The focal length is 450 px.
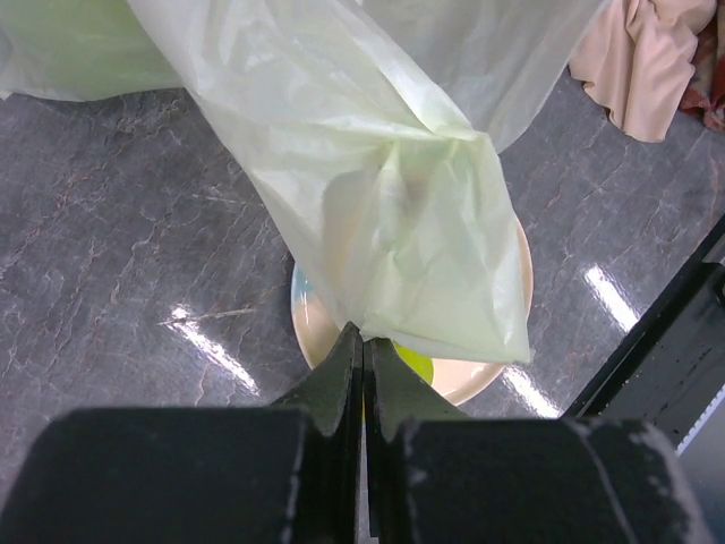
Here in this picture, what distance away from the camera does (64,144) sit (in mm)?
278

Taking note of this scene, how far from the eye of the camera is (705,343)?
0.480 m

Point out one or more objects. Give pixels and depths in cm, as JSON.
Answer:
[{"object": "plate", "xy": [462, 379], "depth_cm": 38.0}]

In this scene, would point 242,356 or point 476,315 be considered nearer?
point 476,315

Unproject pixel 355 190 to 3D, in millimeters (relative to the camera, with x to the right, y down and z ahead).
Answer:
(-5, -28, 150)

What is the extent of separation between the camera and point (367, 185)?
14.7 centimetres

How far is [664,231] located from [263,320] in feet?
1.326

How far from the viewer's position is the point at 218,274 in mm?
316

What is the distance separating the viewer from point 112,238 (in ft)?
0.958

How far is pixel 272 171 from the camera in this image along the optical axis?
15.5 cm

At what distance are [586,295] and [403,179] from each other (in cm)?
34.9

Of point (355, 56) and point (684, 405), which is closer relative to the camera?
point (355, 56)

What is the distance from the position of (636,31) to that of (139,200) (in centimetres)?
44.0

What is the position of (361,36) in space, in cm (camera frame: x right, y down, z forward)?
(-0.2, -7.3, 13.5)

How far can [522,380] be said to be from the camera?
1.350 feet

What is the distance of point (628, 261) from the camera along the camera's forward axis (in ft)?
1.431

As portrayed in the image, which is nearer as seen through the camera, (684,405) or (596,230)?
(596,230)

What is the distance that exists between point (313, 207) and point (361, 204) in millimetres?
20
